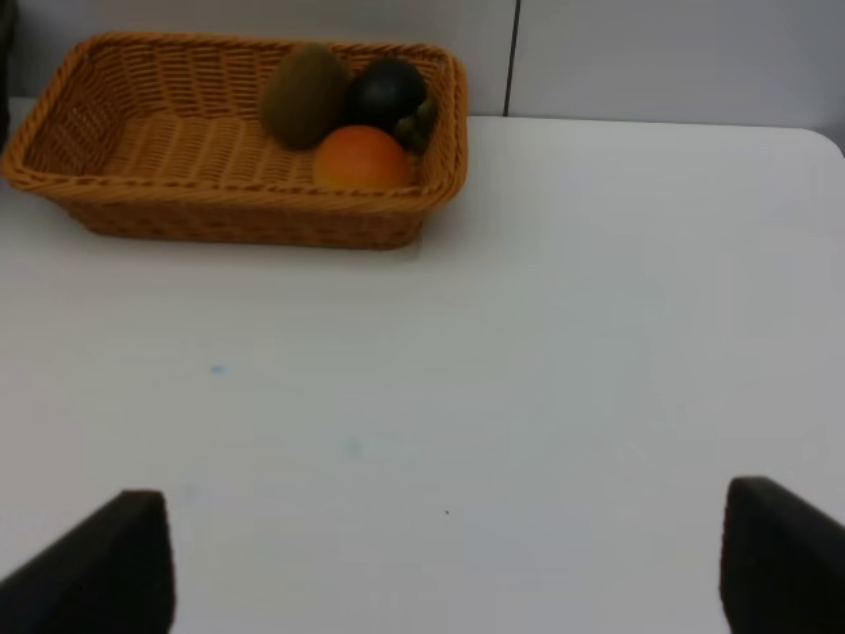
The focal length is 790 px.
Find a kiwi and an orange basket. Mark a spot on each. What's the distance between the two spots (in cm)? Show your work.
Kiwi: at (300, 106), depth: about 65.5 cm
Orange basket: at (145, 139), depth: about 70.1 cm
Offset in the image plane: about 14.2 cm
Depth offset = 70.1 - 65.5 = 4.6 cm
Straight-line distance = sqrt(offset in the image plane^2 + depth offset^2) = sqrt(14.2^2 + 4.6^2) = 14.9 cm
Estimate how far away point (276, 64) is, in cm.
70.1
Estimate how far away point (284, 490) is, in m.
0.464
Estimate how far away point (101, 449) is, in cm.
48.2
